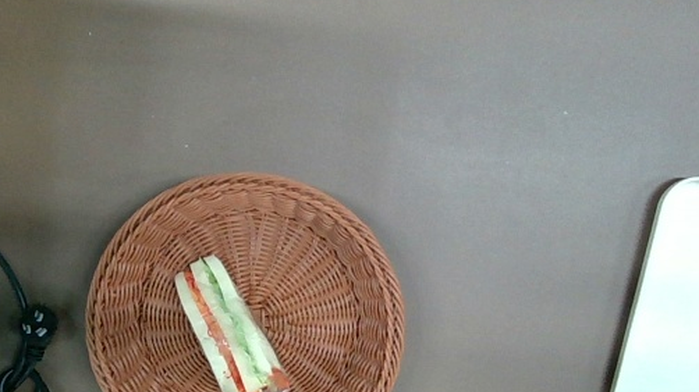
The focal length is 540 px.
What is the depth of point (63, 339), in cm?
55.1
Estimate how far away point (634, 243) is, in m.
0.545
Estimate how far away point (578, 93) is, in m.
0.522
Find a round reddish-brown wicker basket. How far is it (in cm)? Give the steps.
Position in the image: (312, 273)
Edges: (87, 325), (403, 325)
Apparent size = 403 - 87 = 316 px
Real size ≈ 29.0 cm
Distance = focal length × real size / apparent size = 540 × 29.0 / 316 = 49.6 cm
